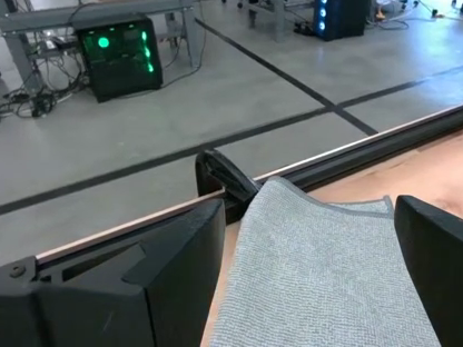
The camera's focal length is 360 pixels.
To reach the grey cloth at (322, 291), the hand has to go right.
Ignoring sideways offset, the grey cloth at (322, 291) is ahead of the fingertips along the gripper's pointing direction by 90 mm.
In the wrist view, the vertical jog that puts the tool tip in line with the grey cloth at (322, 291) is 109 mm down.
